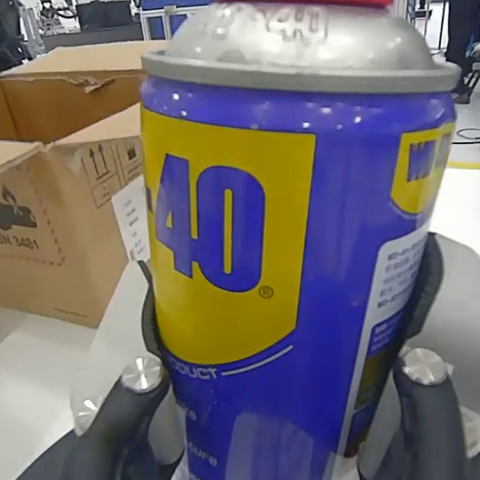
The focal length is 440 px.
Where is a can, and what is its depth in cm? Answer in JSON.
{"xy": [299, 131], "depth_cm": 6.4}
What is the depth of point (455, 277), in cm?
9.5
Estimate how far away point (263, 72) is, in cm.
6.3
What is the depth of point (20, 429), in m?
0.294
